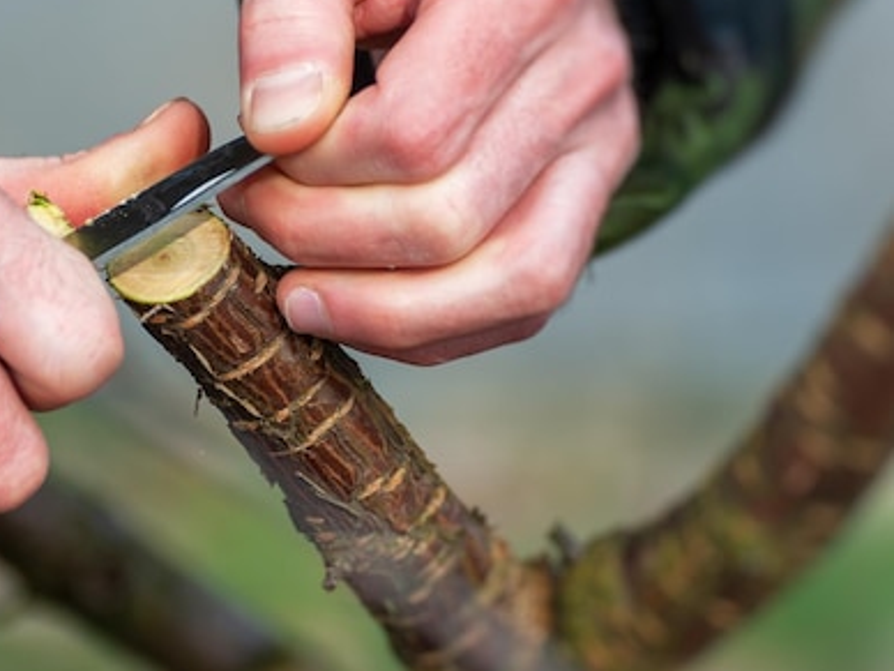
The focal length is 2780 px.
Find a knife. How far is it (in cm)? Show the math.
Location: (164, 208)
Opposite edges: (88, 257), (259, 151)
Size in pixels = √((259 - 88)² + (257 - 151)²) = 201 px
Actual size ≈ 4.1 cm
Depth = focal length × actual size / size in pixels = 2780 × 4.1 / 201 = 56.7 cm
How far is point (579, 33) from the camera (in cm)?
66.1
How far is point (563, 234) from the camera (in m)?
0.63
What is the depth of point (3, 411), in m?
0.55
